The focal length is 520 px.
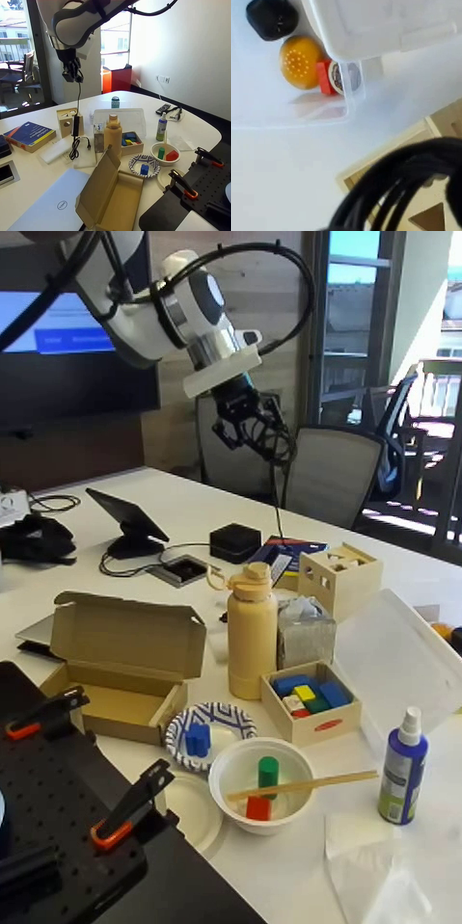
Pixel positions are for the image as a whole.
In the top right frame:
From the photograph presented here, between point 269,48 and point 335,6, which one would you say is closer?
point 335,6

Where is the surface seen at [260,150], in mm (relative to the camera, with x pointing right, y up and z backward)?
(-123, -53, -792)

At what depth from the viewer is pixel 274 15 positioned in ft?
2.182

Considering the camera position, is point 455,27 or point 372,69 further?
point 372,69

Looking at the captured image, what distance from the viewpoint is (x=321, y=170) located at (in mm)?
739

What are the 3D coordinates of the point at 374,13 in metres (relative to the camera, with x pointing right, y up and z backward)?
(0.029, 0.099, -0.518)

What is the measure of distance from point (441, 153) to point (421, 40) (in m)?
0.362

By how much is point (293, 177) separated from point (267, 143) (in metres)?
0.062

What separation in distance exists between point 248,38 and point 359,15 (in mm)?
235

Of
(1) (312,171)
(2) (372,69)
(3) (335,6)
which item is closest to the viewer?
(3) (335,6)

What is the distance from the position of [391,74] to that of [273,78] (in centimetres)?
16.8

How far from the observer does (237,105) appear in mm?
689

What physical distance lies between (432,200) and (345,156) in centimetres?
22.1

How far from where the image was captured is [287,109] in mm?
670

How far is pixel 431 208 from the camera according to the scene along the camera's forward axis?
510mm

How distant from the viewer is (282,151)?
0.770 metres

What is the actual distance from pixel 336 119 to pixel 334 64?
6.6 centimetres

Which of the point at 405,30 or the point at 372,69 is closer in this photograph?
the point at 405,30

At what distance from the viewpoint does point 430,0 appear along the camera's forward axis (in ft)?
1.707

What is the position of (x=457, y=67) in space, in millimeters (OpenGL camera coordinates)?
(128, 56, -590)

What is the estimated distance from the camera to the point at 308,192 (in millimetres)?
761

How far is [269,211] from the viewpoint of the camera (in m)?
0.815

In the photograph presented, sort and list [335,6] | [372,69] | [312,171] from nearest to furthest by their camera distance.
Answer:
[335,6] < [372,69] < [312,171]
